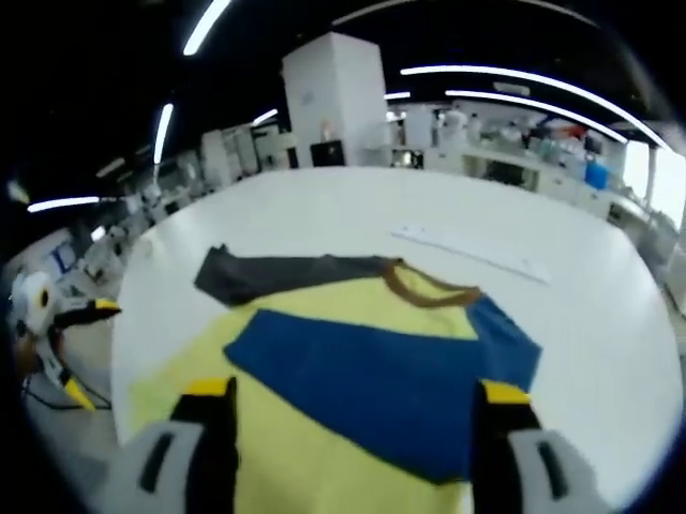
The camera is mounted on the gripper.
<question>distance camera the brown collar at (429, 285)
Measure in cm. Round it.</question>
<answer>27 centimeters</answer>
<question>Which is at less depth: the thin white strip at (472, 253) or the blue sleeve at (364, 369)?</question>
<answer>the blue sleeve</answer>
<question>Which of these is closer to the viewer: the surface at (238, 154) or the surface at (442, 196)?</question>
<answer>the surface at (442, 196)</answer>
<question>How far off is the surface at (200, 202) from whoever took this picture in cm? Round it.</question>
<answer>116 centimeters</answer>
<question>Between the surface at (361, 262) and the surface at (351, 93), how much farther out is the latter in cm? Round it.</question>
<answer>174 centimeters</answer>
<question>For this image, determine the depth of the surface at (539, 288). Measure in cm. Round it.</question>
<answer>24 centimeters</answer>
